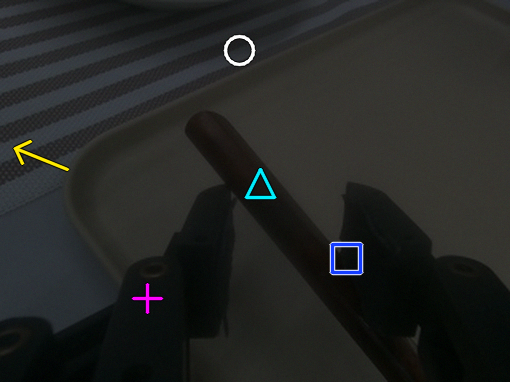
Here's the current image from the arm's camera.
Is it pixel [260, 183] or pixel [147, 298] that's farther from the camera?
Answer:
Pixel [260, 183] is farther.
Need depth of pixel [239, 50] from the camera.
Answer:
I'd say 227 millimetres.
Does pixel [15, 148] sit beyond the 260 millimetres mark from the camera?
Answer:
no
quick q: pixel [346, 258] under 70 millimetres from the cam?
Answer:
no
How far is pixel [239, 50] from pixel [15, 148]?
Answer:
Just about 142 millimetres.
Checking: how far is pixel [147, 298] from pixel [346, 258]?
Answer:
Roughly 54 millimetres in a straight line.
